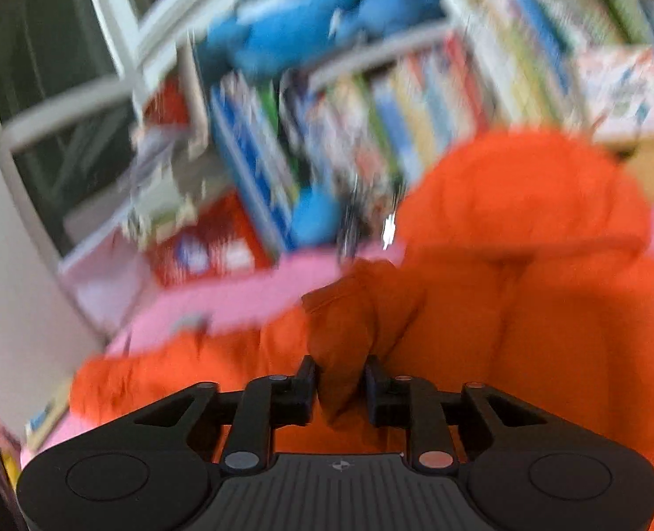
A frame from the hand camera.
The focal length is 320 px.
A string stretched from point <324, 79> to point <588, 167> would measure 0.310 m.
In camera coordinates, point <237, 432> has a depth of 0.064 m.
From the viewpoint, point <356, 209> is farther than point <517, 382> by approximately 0.281 m.
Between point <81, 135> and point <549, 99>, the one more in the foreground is point <549, 99>.
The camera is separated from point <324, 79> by 0.362 m.
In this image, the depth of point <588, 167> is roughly 0.220 m.
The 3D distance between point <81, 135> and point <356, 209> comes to 0.677 m.
